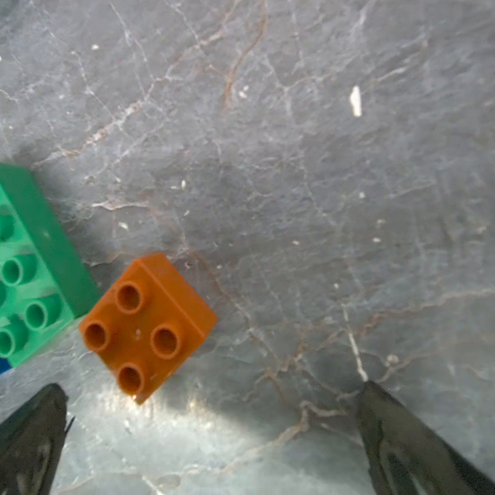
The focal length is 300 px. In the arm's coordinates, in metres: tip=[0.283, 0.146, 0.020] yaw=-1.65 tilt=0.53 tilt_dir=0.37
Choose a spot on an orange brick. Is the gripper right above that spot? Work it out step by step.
Orange brick: at (148, 323)
Where the gripper would land: (223, 378)
Gap right in the image: about -0.019 m
Gap up in the image: about 0.023 m
Image right, in the arm's axes = (cos(yaw), sin(yaw)) = (cos(-1.65), sin(-1.65)) = (-0.079, -0.997)
Image up, in the arm's axes = (-sin(yaw), cos(yaw)) = (0.997, -0.079)
Move = gap right * image right + gap up * image up = -0.019 * (-0.079, -0.997) + 0.023 * (0.997, -0.079) = (0.024, 0.017) m
New position = tip + move = (0.283, 0.146) + (0.024, 0.017) = (0.307, 0.163) m
Distance to move = sqrt(0.024^2 + 0.017^2) = 0.029 m
Lined up (within 0.02 m)? 0.029 >= 0.02, so no
